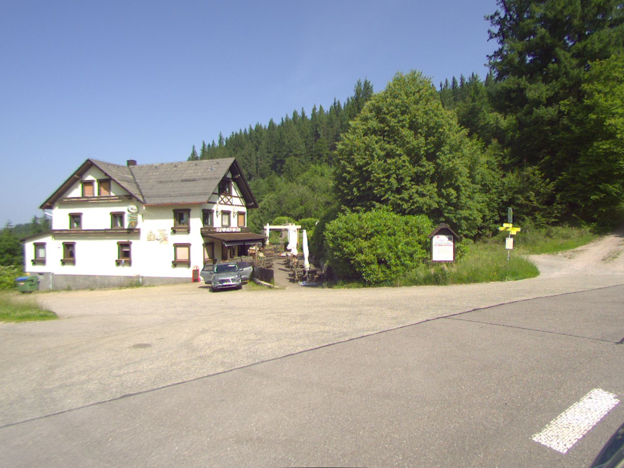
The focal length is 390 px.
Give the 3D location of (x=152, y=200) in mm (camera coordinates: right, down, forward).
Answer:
(-12424, -2523, 30674)

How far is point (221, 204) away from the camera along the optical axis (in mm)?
32721

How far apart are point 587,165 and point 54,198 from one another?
4229cm

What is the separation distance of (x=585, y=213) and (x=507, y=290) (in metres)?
21.8

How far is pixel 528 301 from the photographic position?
8.70 metres

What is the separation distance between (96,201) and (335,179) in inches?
819

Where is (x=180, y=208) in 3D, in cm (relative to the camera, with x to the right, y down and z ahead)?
(-1019, -194, 3043)

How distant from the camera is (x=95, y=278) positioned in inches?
1304

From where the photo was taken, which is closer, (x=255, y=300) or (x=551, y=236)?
(x=255, y=300)

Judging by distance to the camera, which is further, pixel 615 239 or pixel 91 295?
pixel 91 295

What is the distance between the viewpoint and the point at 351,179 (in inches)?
926

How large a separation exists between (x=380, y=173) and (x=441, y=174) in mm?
4303

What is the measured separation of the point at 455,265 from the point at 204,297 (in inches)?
508

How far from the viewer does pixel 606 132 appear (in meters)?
25.6

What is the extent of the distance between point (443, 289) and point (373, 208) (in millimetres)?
8056

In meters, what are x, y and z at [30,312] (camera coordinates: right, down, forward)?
(-13.38, 3.61, 18.98)

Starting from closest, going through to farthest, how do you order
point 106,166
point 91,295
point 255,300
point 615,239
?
point 255,300
point 615,239
point 91,295
point 106,166

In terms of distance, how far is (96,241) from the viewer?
33.2m

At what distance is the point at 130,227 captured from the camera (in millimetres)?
31993

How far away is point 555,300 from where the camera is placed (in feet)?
28.7

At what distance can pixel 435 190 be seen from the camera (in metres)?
21.6

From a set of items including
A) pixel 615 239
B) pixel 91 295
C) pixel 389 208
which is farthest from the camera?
pixel 91 295

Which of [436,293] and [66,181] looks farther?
[66,181]
